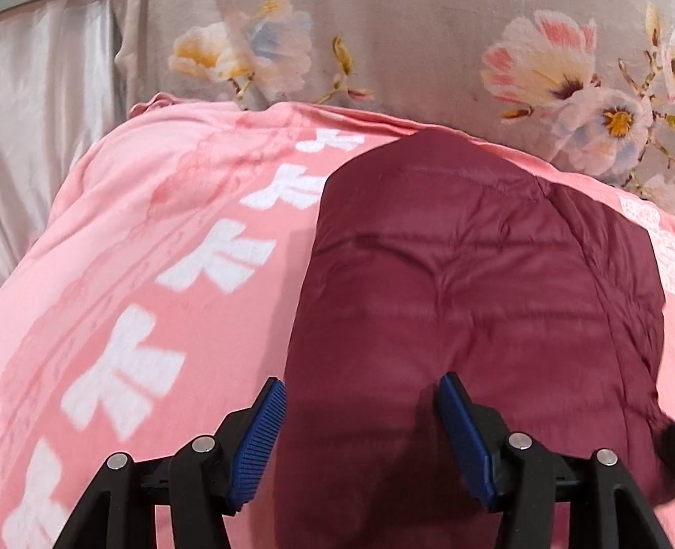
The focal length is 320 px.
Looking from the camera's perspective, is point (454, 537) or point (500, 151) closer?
point (454, 537)

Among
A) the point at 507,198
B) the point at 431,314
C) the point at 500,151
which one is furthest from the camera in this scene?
the point at 500,151

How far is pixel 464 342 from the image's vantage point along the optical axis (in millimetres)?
121

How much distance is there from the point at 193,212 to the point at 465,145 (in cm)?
31.4

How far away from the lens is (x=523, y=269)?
142mm

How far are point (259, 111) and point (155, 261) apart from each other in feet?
1.289

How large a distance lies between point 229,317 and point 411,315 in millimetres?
158

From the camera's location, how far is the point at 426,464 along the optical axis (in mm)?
95

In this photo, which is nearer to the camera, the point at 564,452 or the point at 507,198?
the point at 564,452

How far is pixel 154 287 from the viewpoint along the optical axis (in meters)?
0.260

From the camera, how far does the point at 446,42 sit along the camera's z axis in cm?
34.7

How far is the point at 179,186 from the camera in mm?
371

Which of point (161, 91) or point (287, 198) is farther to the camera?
point (161, 91)

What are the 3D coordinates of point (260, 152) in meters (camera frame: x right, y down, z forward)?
(-0.115, -0.180, 0.434)

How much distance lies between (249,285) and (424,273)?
167 mm

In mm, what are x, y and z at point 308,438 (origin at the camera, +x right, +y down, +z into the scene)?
(-12, 63, 111)

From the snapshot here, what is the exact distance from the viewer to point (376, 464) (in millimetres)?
98

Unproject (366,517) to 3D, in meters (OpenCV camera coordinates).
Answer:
(0.009, 0.085, 0.087)

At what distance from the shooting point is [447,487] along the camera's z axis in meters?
0.088

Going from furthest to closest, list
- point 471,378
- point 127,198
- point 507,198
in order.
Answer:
point 127,198 > point 507,198 > point 471,378

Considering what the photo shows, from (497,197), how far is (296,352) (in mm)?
152

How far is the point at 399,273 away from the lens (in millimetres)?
150

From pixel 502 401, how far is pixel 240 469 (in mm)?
97
